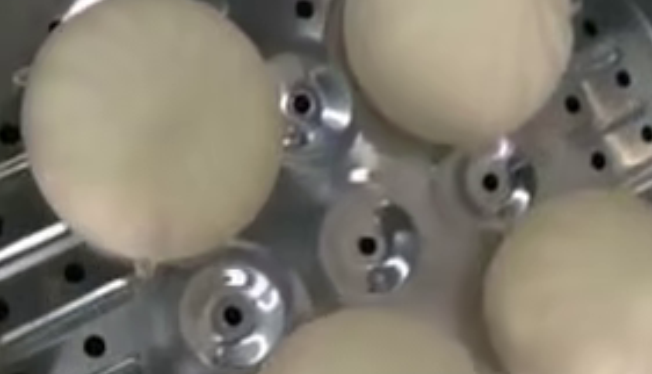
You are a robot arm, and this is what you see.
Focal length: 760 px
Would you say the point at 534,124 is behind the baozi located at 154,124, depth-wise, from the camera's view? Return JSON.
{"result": true}
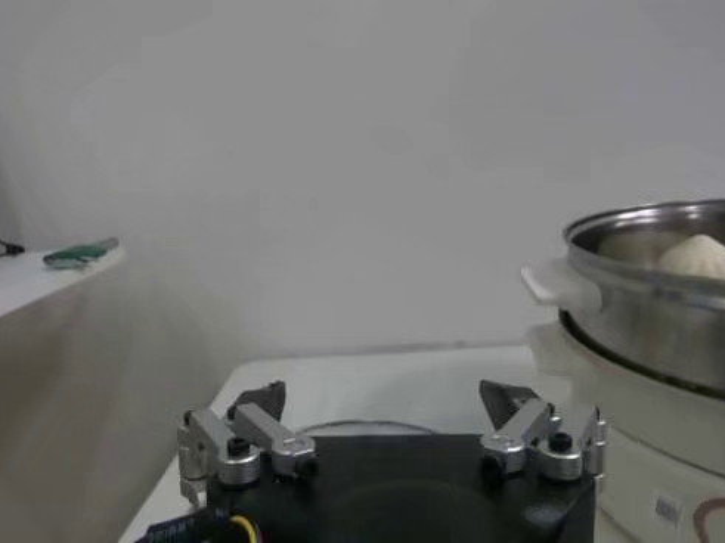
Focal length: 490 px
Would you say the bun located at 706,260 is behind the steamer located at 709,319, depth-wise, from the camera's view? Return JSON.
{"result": true}
